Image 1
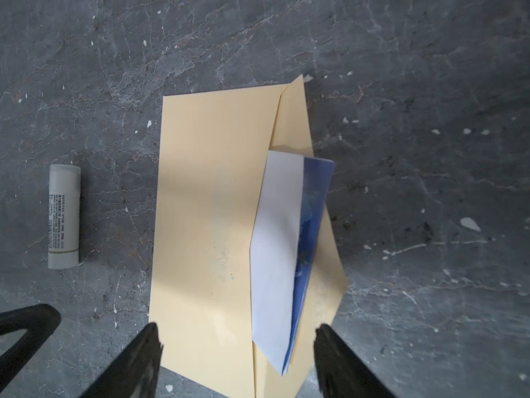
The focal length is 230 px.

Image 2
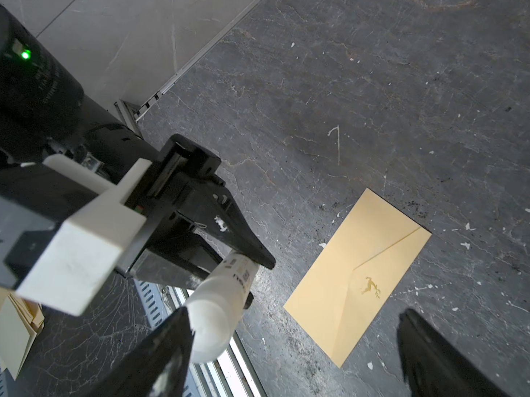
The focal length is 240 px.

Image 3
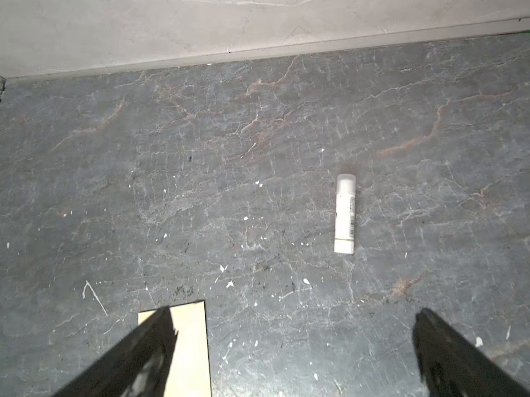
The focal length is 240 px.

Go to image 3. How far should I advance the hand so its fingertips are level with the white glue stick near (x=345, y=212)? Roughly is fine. 9 in
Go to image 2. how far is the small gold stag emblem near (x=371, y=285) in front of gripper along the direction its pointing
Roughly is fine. 7 in
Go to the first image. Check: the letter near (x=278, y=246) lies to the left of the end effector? No
